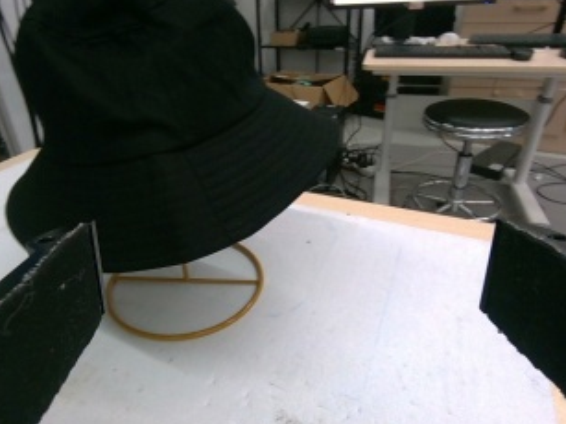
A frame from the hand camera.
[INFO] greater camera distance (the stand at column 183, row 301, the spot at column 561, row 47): the spot at column 561, row 47
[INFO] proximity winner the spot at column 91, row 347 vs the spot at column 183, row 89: the spot at column 183, row 89
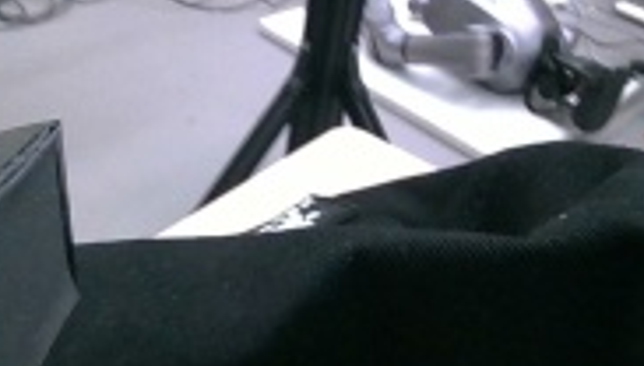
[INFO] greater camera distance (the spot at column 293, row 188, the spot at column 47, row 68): the spot at column 47, row 68
